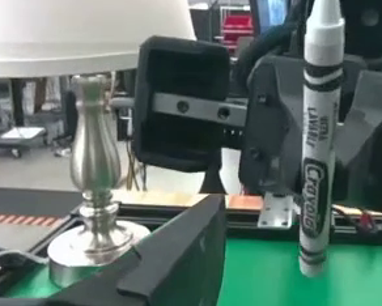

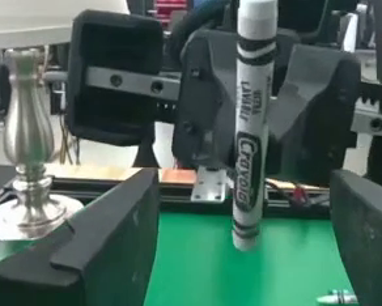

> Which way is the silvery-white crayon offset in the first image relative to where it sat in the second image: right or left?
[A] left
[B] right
[B] right
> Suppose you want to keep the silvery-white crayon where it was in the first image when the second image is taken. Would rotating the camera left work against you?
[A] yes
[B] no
[B] no
